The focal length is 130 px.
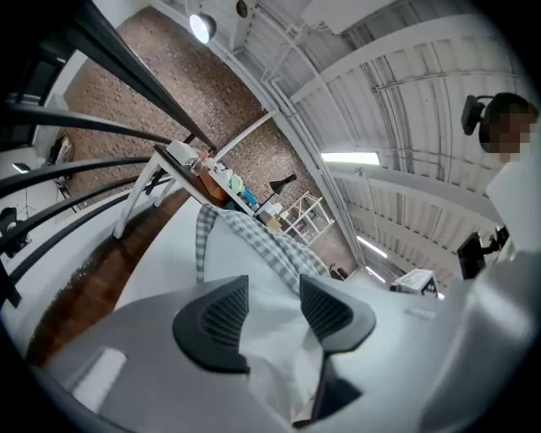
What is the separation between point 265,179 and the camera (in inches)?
118.07

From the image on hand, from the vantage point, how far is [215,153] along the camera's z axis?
2.424 metres

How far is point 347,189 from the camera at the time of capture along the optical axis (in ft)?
11.073

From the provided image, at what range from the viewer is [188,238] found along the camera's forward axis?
11.17 inches

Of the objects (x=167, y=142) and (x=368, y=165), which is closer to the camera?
(x=167, y=142)

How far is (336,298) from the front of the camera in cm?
6.5

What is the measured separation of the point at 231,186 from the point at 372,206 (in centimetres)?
291.1

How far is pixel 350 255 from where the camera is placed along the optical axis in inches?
214.80

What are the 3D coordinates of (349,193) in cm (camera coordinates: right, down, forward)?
(223.7, -60.8, 344.5)

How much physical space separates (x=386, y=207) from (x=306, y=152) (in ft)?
7.967

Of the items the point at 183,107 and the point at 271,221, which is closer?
the point at 271,221

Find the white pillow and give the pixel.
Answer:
(272,359)

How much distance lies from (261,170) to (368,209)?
10.317 feet

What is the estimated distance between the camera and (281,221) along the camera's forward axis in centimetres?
345.2

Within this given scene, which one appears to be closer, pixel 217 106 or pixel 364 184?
pixel 217 106

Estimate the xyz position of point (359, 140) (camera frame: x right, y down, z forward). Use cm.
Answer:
(157.1, -134.1, 189.9)

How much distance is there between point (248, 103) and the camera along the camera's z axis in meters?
2.248

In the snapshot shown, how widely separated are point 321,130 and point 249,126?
158.9cm
